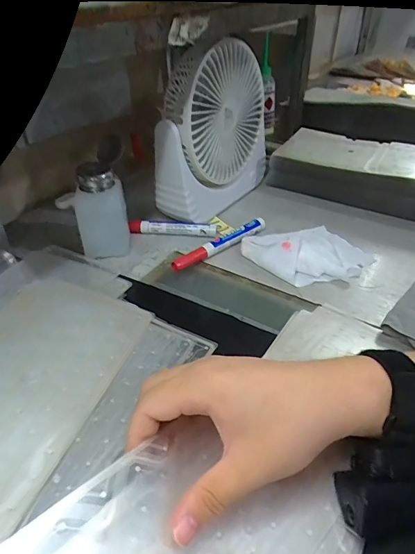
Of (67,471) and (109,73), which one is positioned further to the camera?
(109,73)

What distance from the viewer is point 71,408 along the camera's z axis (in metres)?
0.299

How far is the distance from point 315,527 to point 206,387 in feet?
0.350

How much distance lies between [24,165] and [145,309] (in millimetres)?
351

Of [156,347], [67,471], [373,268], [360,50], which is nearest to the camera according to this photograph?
[67,471]

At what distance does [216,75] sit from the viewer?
45.7 centimetres

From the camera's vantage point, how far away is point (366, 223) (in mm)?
538

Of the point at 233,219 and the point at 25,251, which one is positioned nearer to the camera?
the point at 25,251

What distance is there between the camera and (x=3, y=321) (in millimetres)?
353

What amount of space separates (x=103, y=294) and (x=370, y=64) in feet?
4.740

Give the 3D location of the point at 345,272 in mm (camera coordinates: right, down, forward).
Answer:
(152, -5, 432)

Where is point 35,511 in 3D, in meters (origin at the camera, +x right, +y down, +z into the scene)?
(-0.107, 0.146, 0.245)

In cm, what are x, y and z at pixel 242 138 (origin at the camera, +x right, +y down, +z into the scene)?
(4.8, -19.0, 54.1)

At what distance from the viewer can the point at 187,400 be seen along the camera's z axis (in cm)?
22.9

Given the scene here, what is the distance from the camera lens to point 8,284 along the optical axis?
412 millimetres

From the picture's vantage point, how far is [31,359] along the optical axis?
32.3 cm

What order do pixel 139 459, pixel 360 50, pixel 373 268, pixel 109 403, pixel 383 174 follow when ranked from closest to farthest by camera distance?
1. pixel 139 459
2. pixel 109 403
3. pixel 373 268
4. pixel 383 174
5. pixel 360 50

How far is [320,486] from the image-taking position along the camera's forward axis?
24.7 cm

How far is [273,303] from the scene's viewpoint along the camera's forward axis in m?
0.410

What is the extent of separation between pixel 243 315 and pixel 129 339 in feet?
0.367

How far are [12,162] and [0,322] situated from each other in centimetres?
32.1

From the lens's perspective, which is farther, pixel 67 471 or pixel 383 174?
pixel 383 174

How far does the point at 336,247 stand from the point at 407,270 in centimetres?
8.2
